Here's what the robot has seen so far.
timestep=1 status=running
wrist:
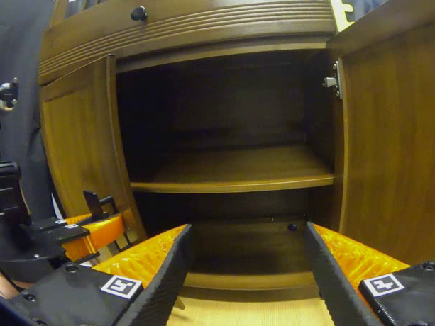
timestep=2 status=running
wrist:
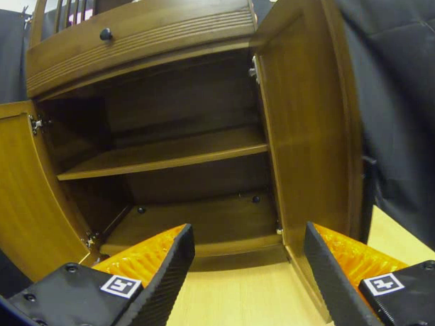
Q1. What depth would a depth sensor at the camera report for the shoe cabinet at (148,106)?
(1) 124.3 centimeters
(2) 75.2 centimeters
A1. 2

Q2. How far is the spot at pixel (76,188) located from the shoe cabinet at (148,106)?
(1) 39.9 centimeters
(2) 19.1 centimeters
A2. 1

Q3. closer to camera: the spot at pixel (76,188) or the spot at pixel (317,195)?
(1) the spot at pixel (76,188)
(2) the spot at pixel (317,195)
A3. 2

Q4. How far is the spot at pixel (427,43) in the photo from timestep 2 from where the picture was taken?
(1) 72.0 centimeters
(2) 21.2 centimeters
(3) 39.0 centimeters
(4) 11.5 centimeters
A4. 3

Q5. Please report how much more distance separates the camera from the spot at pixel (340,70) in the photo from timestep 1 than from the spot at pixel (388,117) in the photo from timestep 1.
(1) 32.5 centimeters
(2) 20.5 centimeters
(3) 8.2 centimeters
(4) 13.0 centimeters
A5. 3

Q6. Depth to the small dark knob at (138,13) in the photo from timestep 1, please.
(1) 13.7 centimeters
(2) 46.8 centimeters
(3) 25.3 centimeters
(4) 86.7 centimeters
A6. 3

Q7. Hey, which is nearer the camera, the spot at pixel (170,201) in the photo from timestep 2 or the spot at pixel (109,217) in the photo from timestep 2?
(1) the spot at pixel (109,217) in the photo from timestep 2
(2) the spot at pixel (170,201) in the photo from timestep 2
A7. 1

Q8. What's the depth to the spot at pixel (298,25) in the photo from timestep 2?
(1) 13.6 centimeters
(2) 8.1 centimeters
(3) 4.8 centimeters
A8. 1

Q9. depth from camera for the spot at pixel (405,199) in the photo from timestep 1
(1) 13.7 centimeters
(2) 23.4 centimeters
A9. 1

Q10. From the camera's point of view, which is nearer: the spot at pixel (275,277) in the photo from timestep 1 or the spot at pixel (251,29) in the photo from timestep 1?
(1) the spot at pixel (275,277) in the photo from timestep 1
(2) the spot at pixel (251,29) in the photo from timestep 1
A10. 2

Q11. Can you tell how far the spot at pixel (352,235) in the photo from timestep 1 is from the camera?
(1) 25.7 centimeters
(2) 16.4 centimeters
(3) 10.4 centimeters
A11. 1

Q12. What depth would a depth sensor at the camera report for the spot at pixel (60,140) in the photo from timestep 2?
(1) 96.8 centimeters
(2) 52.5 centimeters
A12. 2

